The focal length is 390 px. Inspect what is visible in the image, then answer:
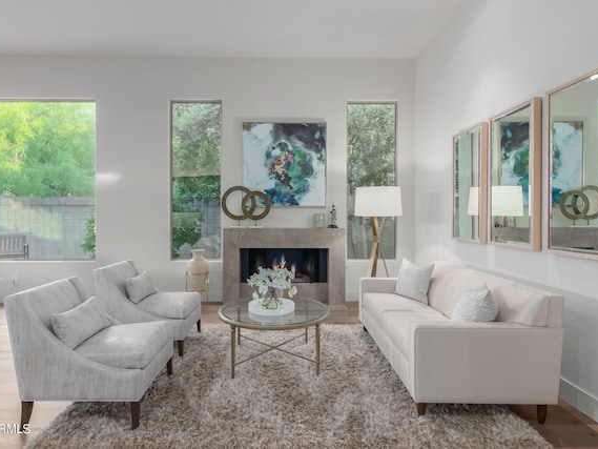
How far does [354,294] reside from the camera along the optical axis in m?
5.54

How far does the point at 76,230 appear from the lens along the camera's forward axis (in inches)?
217

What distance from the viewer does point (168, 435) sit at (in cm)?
215

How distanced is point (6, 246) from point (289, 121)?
4403 mm

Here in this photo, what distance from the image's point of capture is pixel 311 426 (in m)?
2.27

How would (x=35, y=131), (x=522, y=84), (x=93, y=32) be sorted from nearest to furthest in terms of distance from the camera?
1. (x=522, y=84)
2. (x=93, y=32)
3. (x=35, y=131)

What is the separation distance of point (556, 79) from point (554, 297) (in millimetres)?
1509

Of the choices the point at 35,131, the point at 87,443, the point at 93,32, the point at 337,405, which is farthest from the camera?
the point at 35,131

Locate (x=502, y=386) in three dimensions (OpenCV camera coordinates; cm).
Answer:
(121, 96, 231)

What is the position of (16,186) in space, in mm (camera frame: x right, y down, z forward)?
(-4035, -539, 5452)

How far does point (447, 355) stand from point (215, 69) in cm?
478

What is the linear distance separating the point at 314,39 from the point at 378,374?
3993 mm

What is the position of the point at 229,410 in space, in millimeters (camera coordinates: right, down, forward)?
(-438, 1173, 2429)

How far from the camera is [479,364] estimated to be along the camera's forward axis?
2.30m

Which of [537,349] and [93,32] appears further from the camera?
[93,32]

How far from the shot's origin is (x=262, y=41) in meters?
4.93

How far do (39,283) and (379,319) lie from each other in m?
4.82

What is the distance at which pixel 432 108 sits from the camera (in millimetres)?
4925

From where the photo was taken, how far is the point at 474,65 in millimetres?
3821

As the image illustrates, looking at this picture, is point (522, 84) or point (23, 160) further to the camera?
point (23, 160)

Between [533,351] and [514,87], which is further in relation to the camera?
[514,87]

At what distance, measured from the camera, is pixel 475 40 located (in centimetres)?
380

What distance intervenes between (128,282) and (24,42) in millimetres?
3818
